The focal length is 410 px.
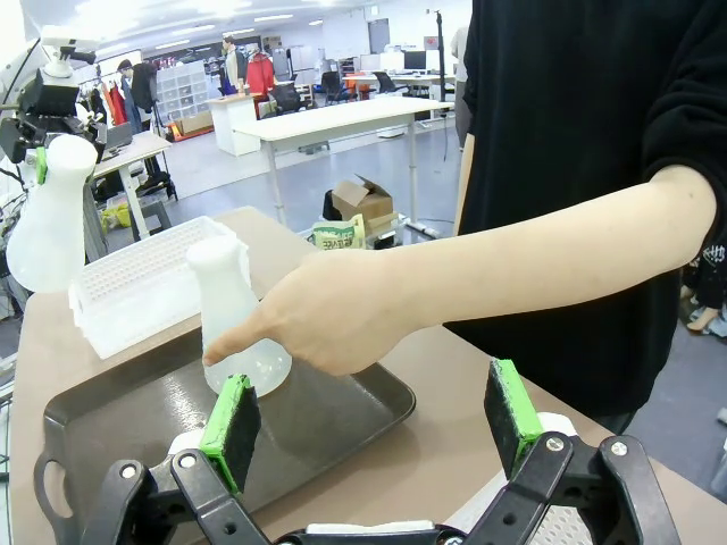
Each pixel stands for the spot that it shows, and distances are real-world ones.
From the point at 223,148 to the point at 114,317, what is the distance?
5647 mm

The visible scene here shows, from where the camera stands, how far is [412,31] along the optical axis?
234.78 inches

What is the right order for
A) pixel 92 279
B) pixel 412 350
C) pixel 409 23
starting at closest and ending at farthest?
pixel 412 350
pixel 92 279
pixel 409 23

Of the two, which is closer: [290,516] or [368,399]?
[290,516]

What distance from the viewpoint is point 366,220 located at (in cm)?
227.0

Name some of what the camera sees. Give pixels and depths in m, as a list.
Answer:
- held flask (50,226): 0.325 m

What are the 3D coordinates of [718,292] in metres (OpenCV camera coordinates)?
(1.671, 0.047, 1.422)

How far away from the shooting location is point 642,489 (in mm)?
67

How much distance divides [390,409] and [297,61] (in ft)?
21.85

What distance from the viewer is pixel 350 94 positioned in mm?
6149

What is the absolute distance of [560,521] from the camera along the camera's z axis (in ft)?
0.88

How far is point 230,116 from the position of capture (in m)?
4.69

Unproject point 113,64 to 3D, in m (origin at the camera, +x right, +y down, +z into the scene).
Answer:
(-3.947, -3.426, 4.940)

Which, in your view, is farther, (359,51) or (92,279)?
(359,51)

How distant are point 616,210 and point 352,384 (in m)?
0.32

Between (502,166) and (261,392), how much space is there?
0.36 meters

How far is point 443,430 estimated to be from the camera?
385 mm

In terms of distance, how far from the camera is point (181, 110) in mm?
5724
